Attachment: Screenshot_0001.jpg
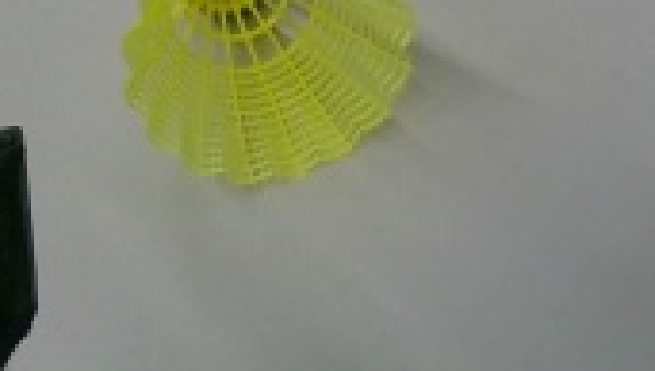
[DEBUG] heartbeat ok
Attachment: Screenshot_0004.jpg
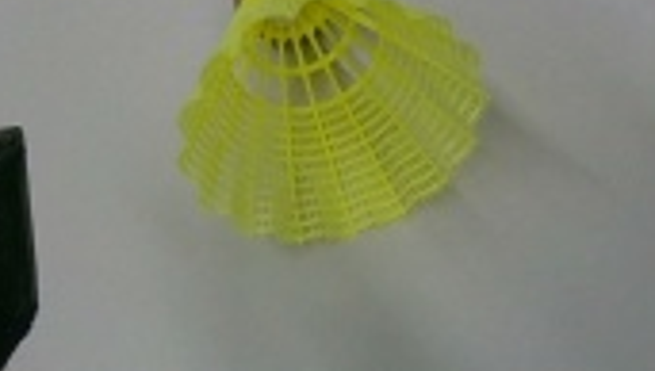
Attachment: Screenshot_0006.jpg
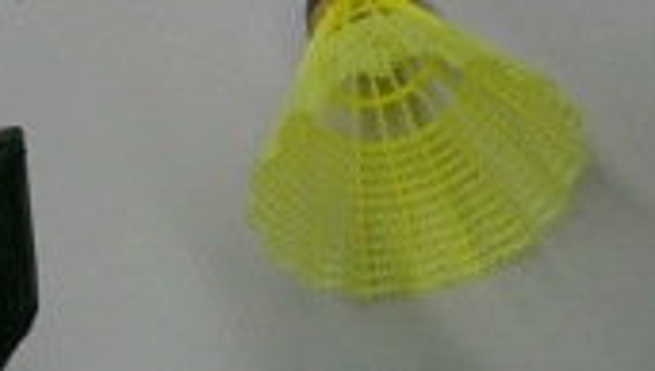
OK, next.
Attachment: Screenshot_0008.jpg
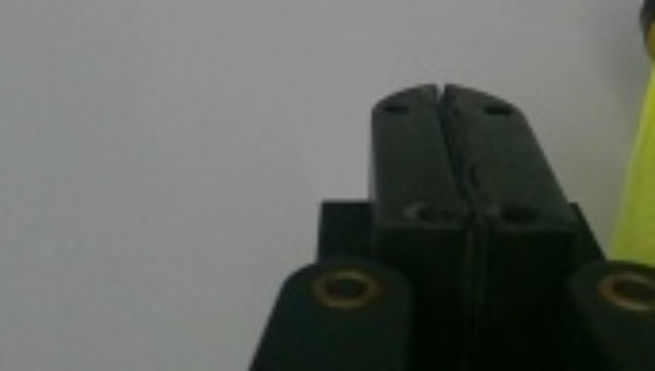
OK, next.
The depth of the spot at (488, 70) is 17.2 centimetres.
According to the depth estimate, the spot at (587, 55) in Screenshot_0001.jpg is 20.2 centimetres from the camera.
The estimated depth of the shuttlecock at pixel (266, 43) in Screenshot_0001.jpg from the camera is 21.6 centimetres.
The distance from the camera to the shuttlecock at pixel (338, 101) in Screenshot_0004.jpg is 20.7 centimetres.
